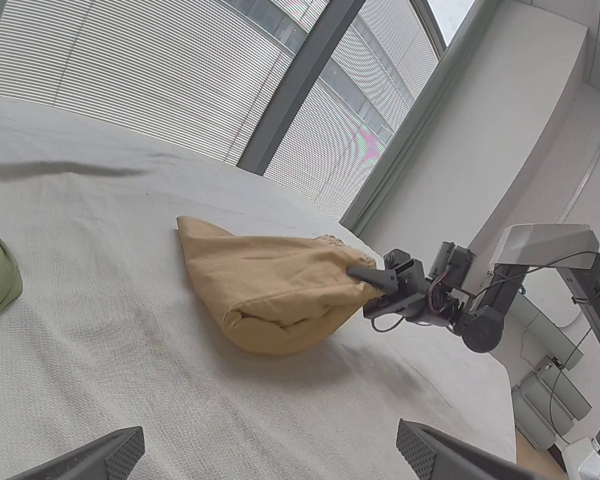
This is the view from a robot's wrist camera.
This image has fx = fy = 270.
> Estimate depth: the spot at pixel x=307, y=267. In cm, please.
31.1
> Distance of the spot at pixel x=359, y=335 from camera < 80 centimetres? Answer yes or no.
yes
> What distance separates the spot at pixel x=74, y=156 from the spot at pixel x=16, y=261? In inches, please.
13.9
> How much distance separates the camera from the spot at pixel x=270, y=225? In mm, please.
671
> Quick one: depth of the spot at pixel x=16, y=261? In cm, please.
15.4
